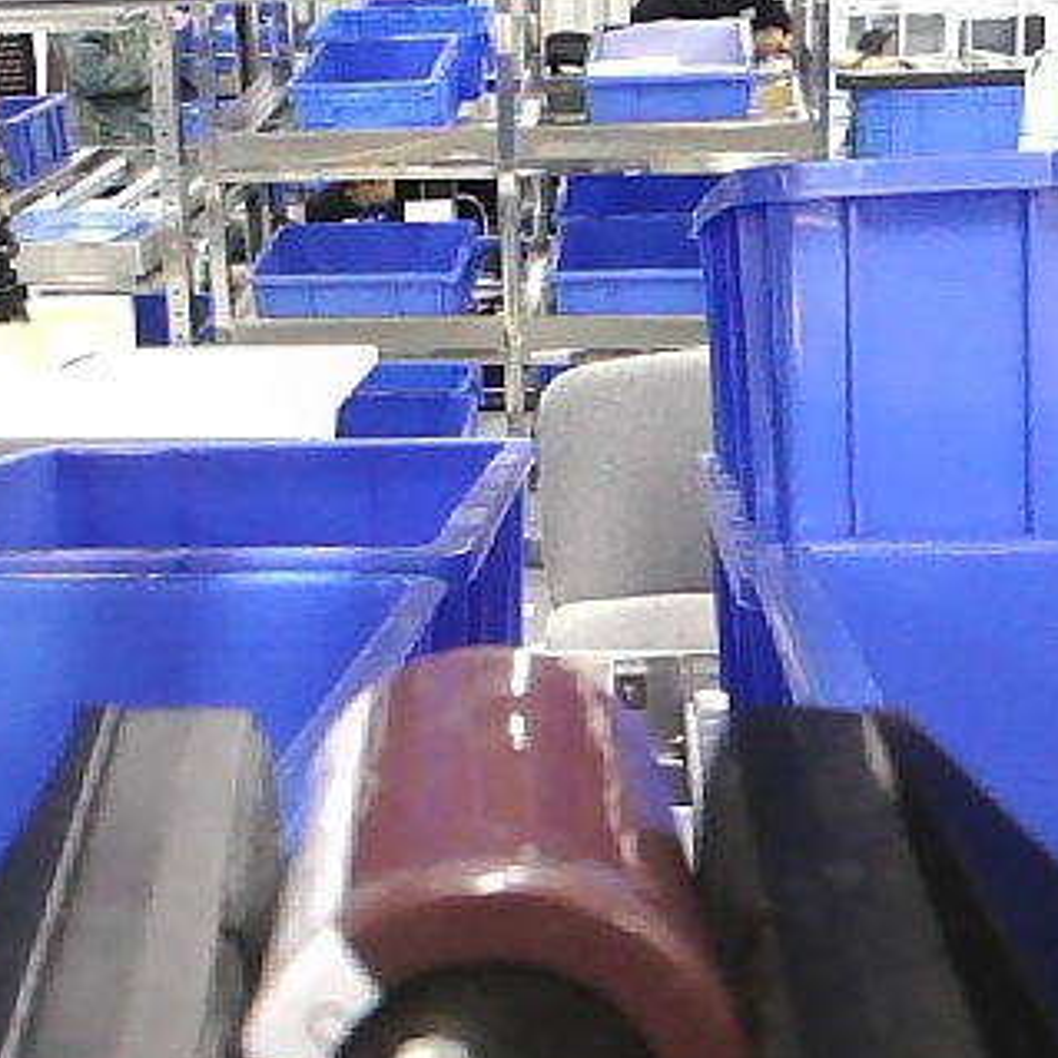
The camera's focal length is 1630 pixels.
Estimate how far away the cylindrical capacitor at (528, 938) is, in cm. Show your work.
Real size ≈ 2.4 cm
Edges: (276, 938), (708, 938)
Size in pixels = 708 − 276 = 432 px
Distance from the camera = focal length × real size / size in pixels = 1630 × 2.4 / 432 = 9.1 cm
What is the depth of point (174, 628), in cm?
62.2
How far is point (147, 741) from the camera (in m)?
0.108
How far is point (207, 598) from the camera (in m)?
0.620
